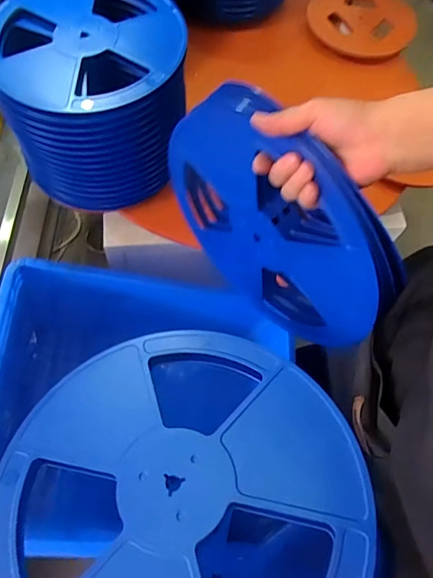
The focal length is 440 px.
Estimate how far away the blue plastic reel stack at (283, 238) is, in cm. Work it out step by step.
Edge pixels: (184, 117), (380, 315)
Physical span: about 34.3 cm
Span in pixels = sqrt((380 - 184)^2 + (315 - 117)^2) = 279 px
Distance from the camera = focal length * physical span / span in pixels = 440 * 34.3 / 279 = 54.1 cm
